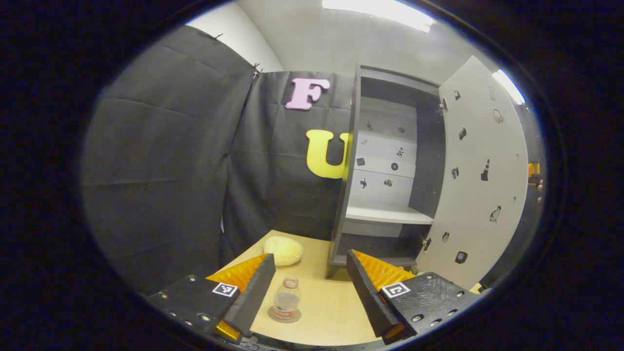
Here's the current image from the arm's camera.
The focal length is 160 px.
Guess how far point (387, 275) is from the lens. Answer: 8.5 centimetres
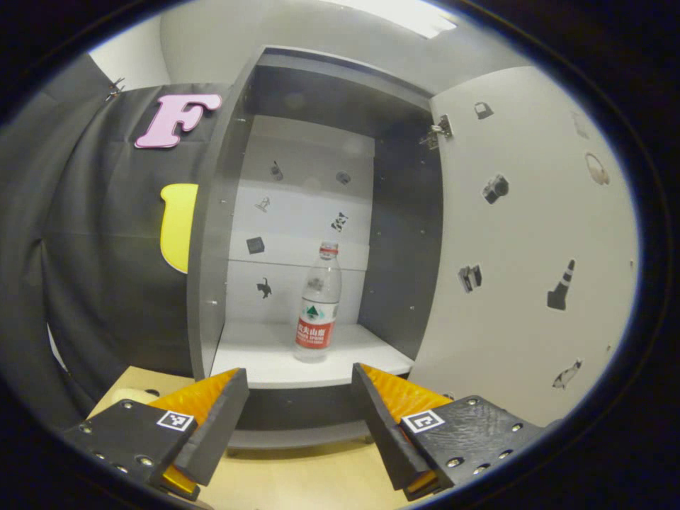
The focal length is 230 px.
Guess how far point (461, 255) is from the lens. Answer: 32.1 centimetres
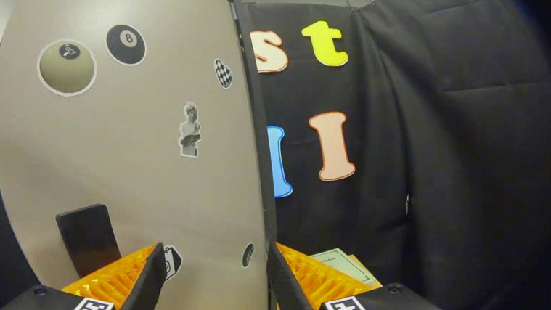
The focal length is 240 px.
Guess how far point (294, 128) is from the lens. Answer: 91.2 centimetres
